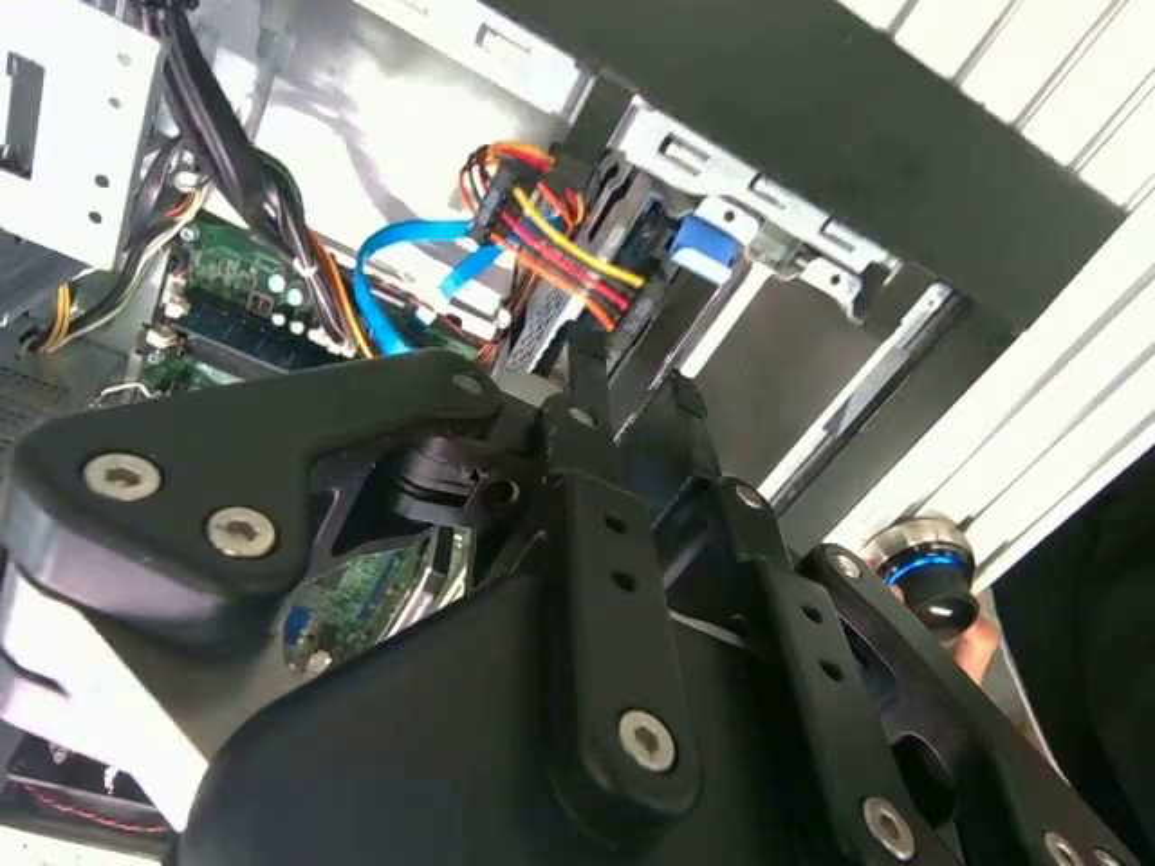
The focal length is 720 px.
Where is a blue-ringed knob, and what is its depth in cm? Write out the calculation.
Pixel: (923, 572)
Endpoints: (893, 524), (975, 614)
Size in the image = √((975 - 893)² + (614 - 524)²) = 122 px
Real size ≈ 7.1 cm
Distance from the camera = focal length × real size / size in the image = 720 × 7.1 / 122 = 41.9 cm
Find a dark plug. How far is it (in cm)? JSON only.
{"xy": [497, 204], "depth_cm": 18.9}
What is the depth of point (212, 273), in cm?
33.4
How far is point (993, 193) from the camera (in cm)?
16.8
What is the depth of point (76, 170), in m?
0.170
